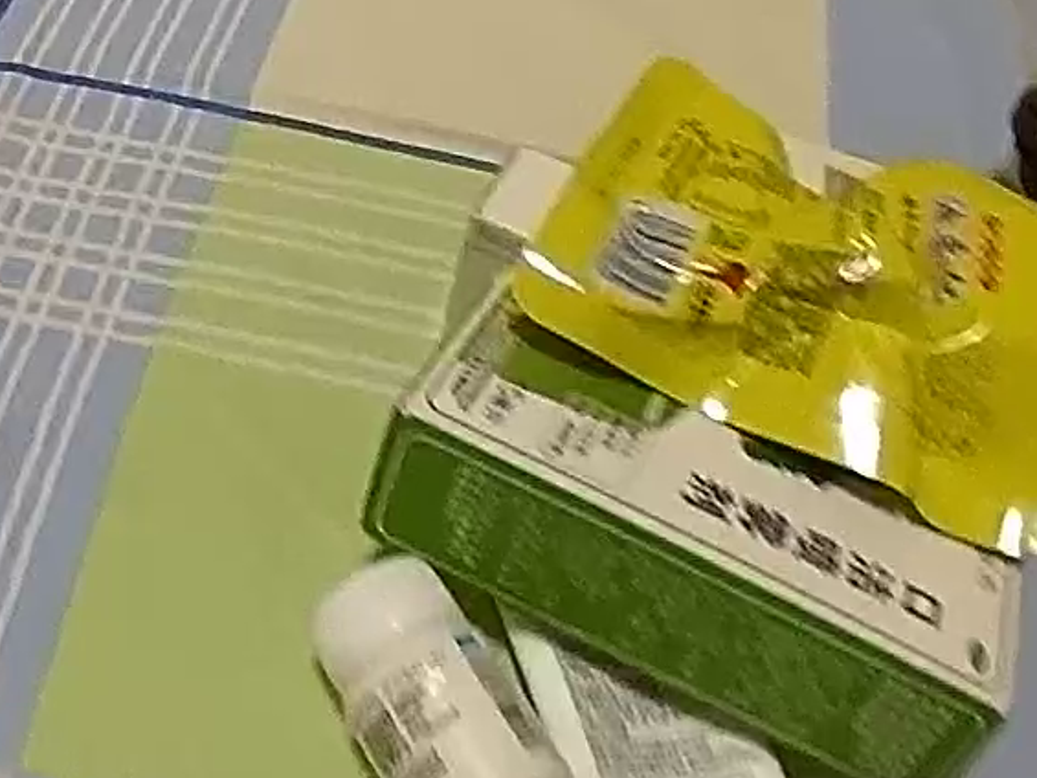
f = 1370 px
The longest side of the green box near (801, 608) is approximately 11.4 cm.
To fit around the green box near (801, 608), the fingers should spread 4.6 cm.
